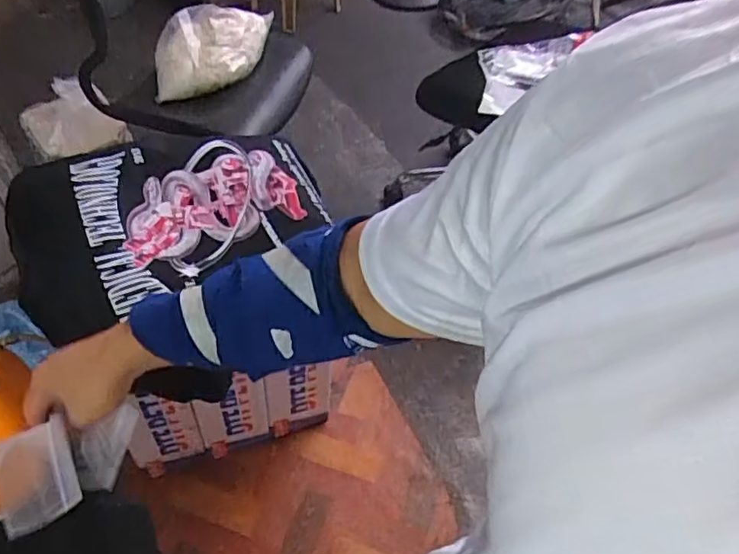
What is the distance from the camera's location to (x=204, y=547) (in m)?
1.289

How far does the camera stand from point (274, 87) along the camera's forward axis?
1585mm

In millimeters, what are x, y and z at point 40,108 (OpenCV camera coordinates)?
(-978, -503, 1649)

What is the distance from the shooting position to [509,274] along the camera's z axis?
0.843ft

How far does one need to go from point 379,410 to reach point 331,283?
1.157 m

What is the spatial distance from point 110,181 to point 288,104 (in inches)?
28.84

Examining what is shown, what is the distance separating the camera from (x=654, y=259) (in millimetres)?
201

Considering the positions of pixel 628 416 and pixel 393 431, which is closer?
pixel 628 416

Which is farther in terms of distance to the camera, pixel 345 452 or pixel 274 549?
pixel 345 452

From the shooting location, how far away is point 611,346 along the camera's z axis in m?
0.205

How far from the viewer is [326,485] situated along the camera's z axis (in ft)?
4.679

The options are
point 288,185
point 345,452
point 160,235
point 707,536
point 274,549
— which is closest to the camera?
point 707,536

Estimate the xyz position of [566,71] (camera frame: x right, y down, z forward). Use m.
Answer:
(0.072, -0.078, 0.243)

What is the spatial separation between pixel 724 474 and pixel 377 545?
4.194 feet

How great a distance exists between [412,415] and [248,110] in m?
0.887

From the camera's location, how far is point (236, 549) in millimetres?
1310

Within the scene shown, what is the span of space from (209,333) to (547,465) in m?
0.292

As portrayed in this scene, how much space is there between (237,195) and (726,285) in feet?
3.026

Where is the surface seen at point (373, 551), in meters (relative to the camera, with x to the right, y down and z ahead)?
(0.002, 0.596, 1.308)

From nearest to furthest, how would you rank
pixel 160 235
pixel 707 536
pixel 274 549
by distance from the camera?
pixel 707 536, pixel 160 235, pixel 274 549

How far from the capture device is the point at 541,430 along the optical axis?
8.84 inches

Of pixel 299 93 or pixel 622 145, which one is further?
pixel 299 93

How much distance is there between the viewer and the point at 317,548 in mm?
1317
